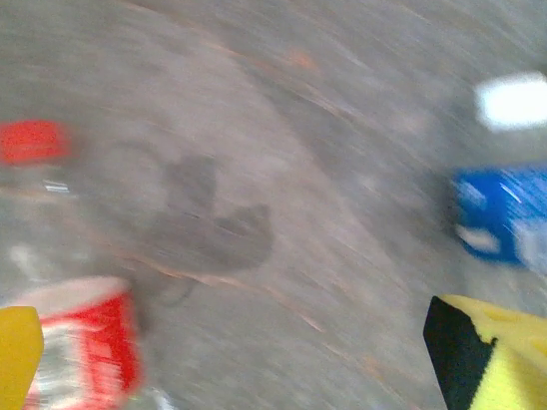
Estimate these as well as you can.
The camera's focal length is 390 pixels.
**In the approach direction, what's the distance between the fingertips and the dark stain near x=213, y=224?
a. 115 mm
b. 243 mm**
a. 115 mm

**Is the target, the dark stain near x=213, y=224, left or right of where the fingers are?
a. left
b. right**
a. left

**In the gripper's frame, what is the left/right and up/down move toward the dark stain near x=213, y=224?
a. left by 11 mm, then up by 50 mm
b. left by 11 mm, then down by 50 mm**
b. left by 11 mm, then down by 50 mm

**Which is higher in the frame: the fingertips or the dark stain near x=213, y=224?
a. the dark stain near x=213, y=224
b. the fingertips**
a. the dark stain near x=213, y=224

